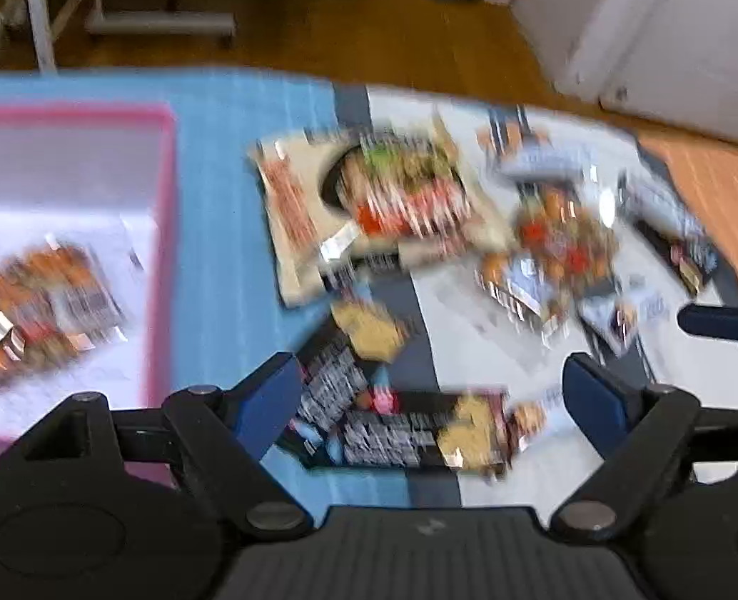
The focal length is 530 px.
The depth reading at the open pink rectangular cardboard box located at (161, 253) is 254 mm.
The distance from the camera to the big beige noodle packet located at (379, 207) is 374 mm.
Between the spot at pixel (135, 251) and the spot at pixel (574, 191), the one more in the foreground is the spot at pixel (135, 251).
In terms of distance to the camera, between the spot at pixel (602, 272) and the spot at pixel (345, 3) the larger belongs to the spot at pixel (345, 3).
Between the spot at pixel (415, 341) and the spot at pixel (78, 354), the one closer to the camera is the spot at pixel (78, 354).
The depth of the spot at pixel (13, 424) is 281 mm.
